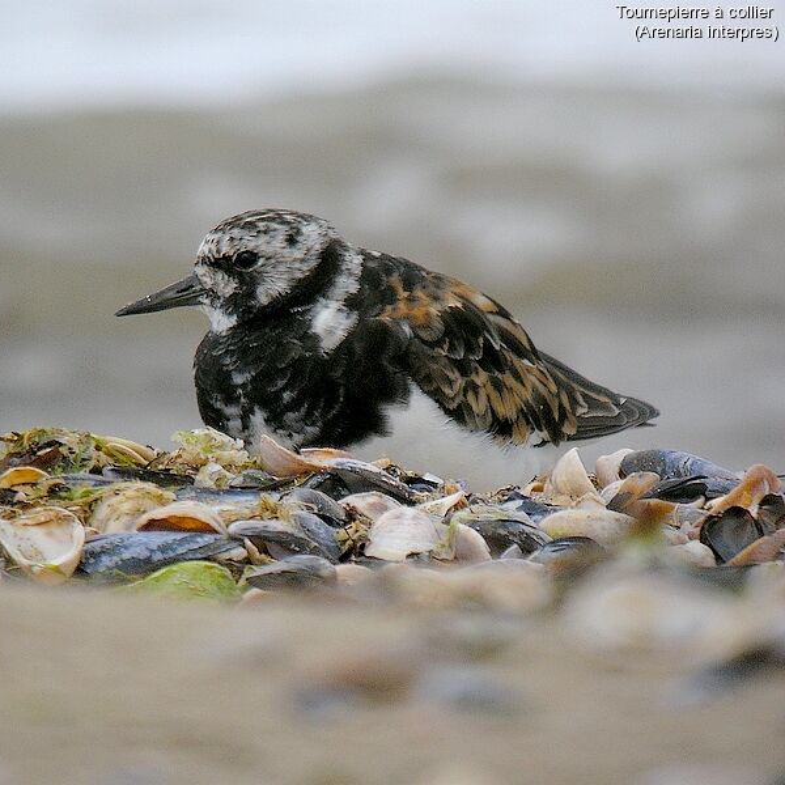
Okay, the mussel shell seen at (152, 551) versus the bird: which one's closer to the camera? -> the mussel shell
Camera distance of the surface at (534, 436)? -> 890 mm
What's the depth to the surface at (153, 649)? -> 525 mm
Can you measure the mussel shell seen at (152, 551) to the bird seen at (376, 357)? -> 211 mm
